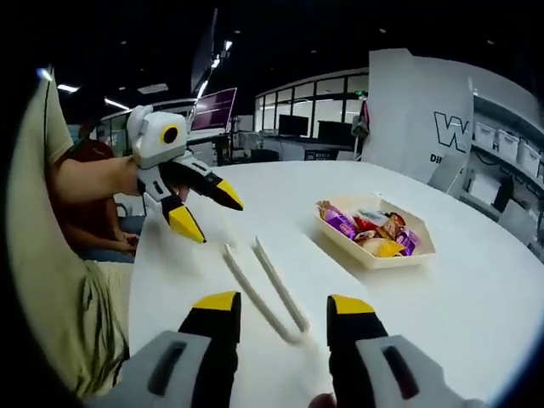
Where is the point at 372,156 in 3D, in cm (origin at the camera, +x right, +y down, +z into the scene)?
(140.0, -89.0, 239.6)

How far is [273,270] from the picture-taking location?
0.635 feet

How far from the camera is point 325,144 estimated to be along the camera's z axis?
2.33 meters

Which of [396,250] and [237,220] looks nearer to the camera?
[396,250]

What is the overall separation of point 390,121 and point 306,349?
9.428 feet

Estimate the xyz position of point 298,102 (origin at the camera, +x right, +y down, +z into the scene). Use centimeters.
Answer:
(48.3, -312.2, 425.9)

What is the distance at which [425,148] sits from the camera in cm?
176.2

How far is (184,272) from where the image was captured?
185mm

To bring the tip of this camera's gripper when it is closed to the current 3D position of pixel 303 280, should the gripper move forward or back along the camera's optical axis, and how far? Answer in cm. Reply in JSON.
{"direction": "forward", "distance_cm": 6.5}

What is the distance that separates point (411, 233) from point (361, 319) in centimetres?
24.0

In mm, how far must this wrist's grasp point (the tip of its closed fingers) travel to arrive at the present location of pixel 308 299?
54

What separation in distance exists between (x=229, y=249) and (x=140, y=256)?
0.14 meters

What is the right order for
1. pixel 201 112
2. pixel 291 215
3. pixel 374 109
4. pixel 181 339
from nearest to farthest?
pixel 181 339 → pixel 291 215 → pixel 201 112 → pixel 374 109

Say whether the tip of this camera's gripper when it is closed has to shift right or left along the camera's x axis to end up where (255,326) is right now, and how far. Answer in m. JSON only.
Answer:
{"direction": "left", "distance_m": 0.034}

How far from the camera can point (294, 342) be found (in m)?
0.12

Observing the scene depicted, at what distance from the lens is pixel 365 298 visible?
16.5 centimetres

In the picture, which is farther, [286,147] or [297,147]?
[286,147]

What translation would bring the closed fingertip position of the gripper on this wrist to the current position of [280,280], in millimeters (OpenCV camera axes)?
(-13, 13, 52)

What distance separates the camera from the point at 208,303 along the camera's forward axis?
0.285 ft

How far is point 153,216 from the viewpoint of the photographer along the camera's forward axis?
296 millimetres

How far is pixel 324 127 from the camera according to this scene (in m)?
3.47

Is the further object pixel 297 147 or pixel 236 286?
pixel 297 147

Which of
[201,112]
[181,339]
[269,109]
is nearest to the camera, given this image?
[181,339]

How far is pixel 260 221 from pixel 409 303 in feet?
0.85

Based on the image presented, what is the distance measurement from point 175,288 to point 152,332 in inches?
2.43

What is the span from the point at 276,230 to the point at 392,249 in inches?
6.81

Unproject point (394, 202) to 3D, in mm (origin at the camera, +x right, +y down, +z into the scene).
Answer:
(324, -35, 439)
